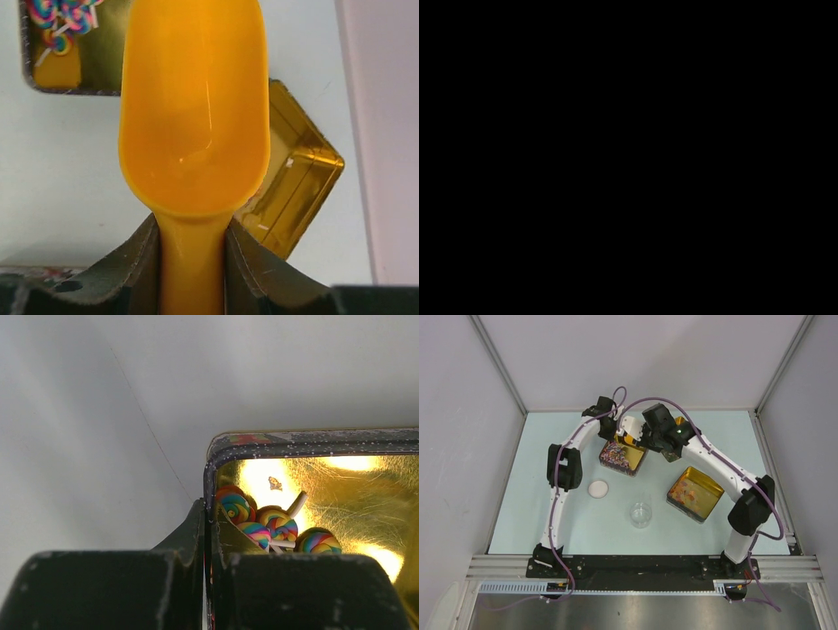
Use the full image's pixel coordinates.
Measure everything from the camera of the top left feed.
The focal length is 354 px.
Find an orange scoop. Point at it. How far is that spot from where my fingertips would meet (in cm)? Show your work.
Where the fingertips would meet: pixel (192, 217), depth: about 14.9 cm
Orange scoop: pixel (195, 94), depth: about 13.6 cm
Forward = object depth - fingertip depth = 13.6 - 14.9 = -1.3 cm
Right of the fingertips: about 0.2 cm
Down from the fingertips: about -4.9 cm
Distance = sqrt(forward^2 + right^2 + down^2) = sqrt((-1.3)^2 + 0.2^2 + (-4.9)^2) = 5.1 cm
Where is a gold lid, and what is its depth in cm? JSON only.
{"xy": [299, 175], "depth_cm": 47.3}
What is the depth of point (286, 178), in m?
0.468
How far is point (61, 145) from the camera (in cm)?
32.1
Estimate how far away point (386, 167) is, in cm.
53.0
